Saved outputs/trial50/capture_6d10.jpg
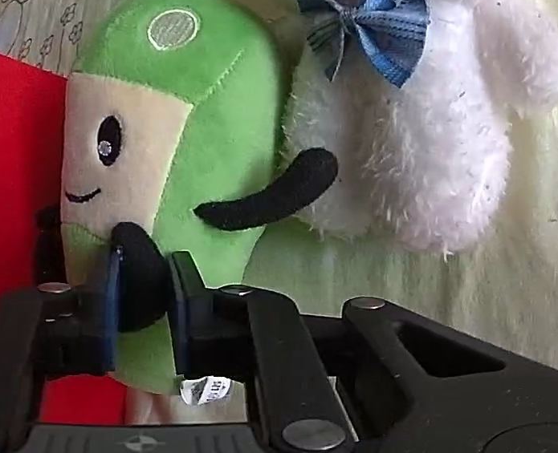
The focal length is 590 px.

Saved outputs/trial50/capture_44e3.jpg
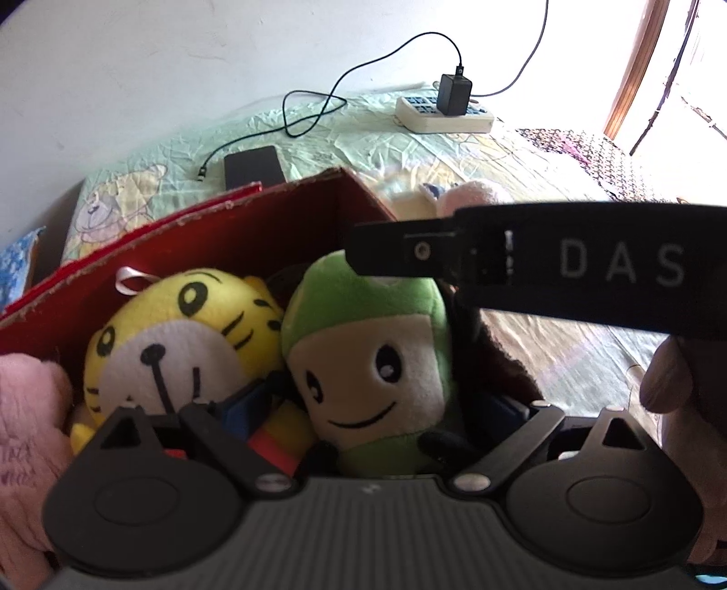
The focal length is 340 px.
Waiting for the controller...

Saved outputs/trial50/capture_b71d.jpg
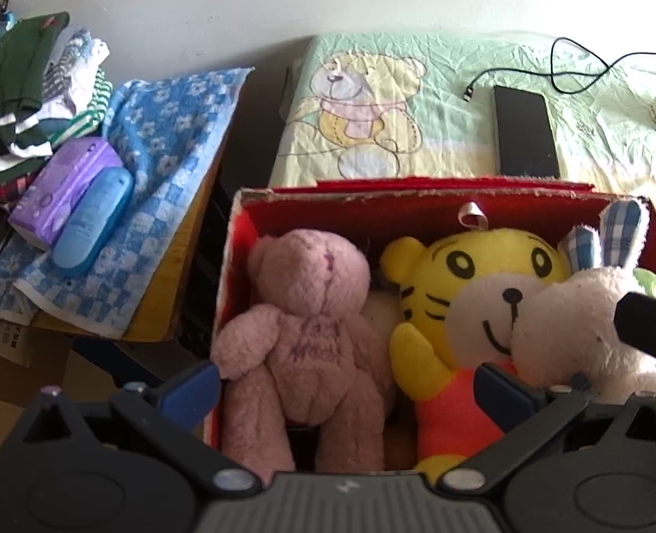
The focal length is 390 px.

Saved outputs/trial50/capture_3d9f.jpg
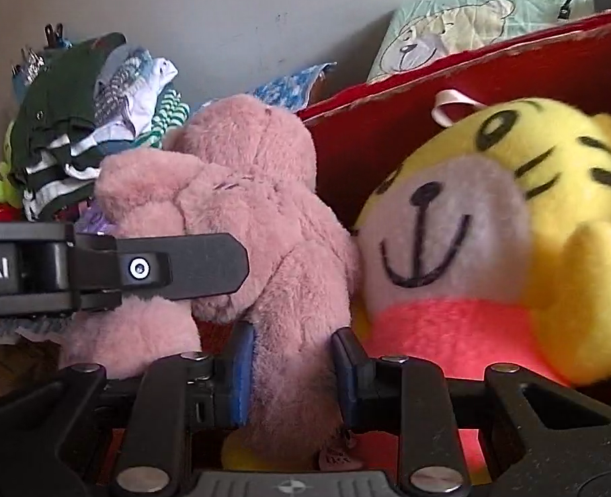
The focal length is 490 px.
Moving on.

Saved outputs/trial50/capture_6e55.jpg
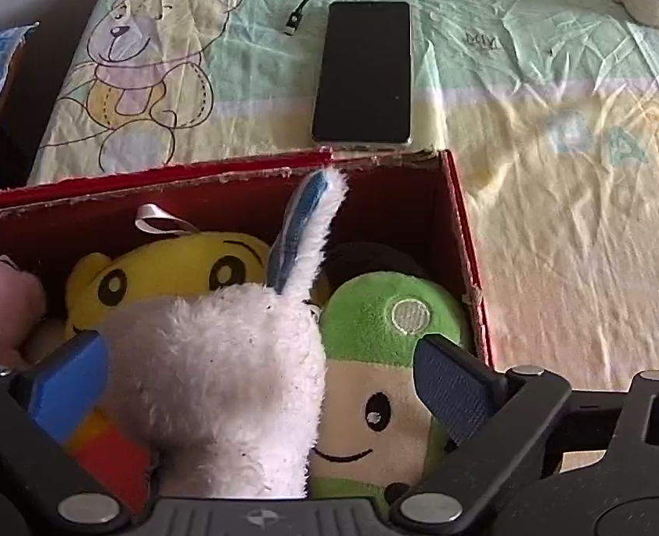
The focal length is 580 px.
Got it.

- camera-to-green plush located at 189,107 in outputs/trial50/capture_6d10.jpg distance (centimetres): 15.1
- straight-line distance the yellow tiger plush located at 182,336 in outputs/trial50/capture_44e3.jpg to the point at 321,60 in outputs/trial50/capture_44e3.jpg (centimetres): 55.4
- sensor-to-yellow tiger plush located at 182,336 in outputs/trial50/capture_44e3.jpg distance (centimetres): 13.1
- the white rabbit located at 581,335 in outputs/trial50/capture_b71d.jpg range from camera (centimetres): 13.7
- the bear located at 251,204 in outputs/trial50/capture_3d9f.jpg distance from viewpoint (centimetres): 14.9
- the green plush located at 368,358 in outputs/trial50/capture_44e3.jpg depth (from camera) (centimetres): 12.5
